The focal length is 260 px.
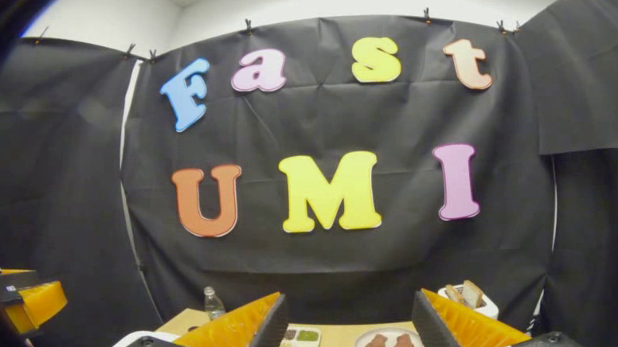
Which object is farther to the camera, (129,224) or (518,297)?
(129,224)

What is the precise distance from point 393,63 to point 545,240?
108.2 cm

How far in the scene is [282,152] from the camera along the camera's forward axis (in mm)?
947

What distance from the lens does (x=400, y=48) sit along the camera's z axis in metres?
0.951

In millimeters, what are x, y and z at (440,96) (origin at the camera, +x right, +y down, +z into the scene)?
(510, -366, 889)

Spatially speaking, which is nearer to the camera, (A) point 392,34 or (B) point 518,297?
(B) point 518,297

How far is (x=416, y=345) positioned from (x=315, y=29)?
1.412 metres

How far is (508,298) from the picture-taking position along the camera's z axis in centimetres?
68.5

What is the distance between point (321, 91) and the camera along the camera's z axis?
0.956 meters

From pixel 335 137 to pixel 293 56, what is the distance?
0.452 metres

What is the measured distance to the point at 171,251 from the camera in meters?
0.912

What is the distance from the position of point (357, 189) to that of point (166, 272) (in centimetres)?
93.4

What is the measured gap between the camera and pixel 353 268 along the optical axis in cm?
83.9

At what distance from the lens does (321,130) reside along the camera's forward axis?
941mm

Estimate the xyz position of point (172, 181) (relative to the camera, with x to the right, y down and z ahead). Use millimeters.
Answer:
(-569, 21, 951)

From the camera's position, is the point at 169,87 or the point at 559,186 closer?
the point at 559,186

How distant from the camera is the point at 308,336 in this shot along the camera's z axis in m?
0.650

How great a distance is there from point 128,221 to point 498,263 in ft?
5.150

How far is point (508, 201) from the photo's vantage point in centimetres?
76.8

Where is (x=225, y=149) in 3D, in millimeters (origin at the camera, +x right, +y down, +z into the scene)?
(-328, -112, 964)

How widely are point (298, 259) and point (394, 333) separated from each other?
1.479 feet
